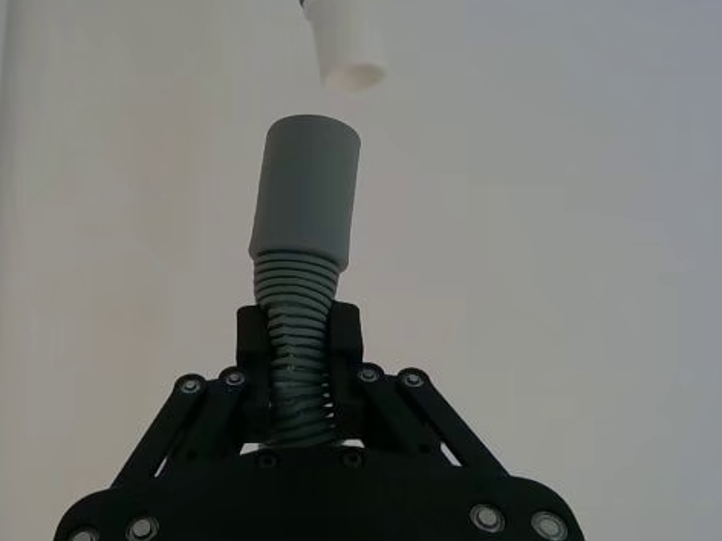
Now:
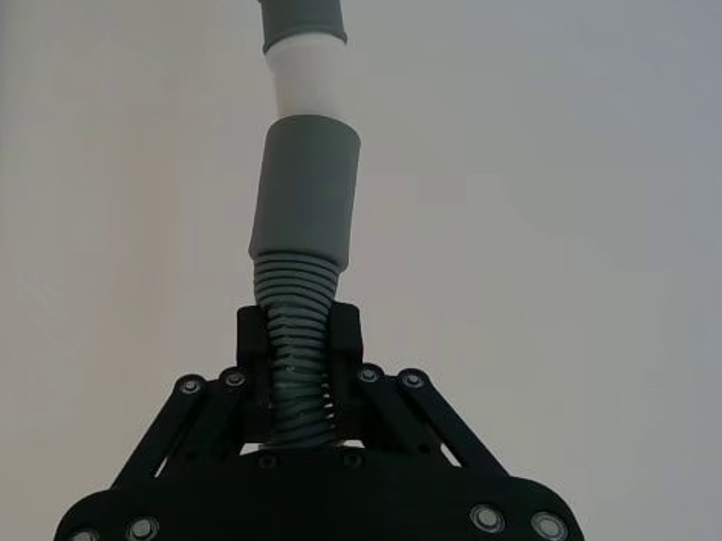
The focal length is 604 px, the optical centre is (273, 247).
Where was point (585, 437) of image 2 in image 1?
[602, 415]
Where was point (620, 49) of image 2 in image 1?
[614, 34]
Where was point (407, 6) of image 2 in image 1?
[407, 0]
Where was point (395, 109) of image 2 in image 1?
[399, 99]
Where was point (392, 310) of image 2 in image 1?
[405, 296]
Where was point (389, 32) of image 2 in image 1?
[390, 26]
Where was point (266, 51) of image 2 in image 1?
[303, 0]
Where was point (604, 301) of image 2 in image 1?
[613, 279]
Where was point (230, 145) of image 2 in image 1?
[239, 140]
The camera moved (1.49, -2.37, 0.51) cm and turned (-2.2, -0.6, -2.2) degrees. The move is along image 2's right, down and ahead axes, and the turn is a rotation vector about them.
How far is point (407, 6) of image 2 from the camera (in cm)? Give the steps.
Same point in image 1: (407, 0)
Lens distortion: small
Without the rotation = (407, 0) rotated by (2.2, 0.6, 2.2) degrees = (426, -23)
Disparity in y = -23 - 6 = -29 px
Pixels from centre = -23 - 247 = -270 px
Depth = (focal length × move down - pixels from centre × move ahead) / disparity = (604 × (-2.37) - (-270) × 0.51) / (-29) = (-1431.48 - (-137.7)) / (-29) = -1293.78 / (-29) = 44.6 cm
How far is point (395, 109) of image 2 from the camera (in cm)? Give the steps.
Same point in image 1: (399, 99)
Lens distortion: small
Without the rotation = (399, 99) rotated by (2.2, 0.6, 2.2) degrees = (413, 79)
Disparity in y = 79 - 109 = -30 px
Pixels from centre = 79 - 247 = -168 px
Depth = (focal length × move down - pixels from centre × move ahead) / disparity = (604 × (-2.37) - (-168) × 0.51) / (-30) = (-1431.48 - (-85.68)) / (-30) = -1345.8 / (-30) = 44.9 cm
